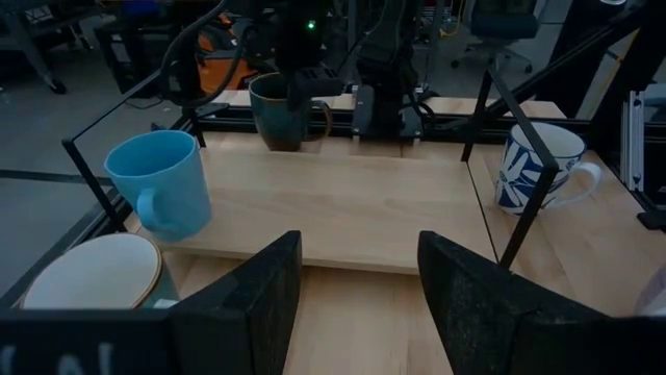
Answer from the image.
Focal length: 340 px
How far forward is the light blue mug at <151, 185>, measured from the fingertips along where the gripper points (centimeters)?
20.1
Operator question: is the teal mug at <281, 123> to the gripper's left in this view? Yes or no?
Yes
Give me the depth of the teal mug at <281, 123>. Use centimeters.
52.5
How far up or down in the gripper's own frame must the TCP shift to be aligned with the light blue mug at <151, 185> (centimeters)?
down by 4.7
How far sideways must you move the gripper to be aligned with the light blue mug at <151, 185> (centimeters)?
left by 18.4
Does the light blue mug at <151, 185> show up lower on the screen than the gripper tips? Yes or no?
No
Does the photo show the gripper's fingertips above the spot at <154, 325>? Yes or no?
Yes
